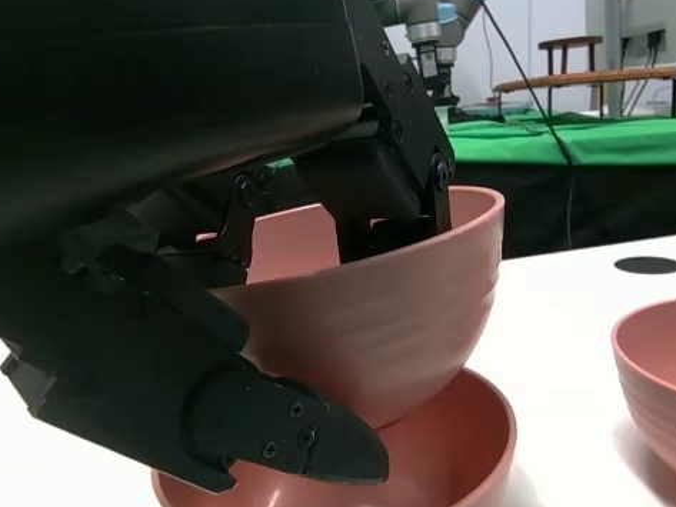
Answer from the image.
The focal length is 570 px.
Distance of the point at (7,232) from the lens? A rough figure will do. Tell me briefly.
6 centimetres, roughly.
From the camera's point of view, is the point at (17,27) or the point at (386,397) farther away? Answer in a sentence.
The point at (386,397) lies farther out.
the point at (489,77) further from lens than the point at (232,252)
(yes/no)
Yes.
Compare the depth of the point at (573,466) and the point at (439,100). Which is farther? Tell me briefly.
Farther: the point at (439,100)
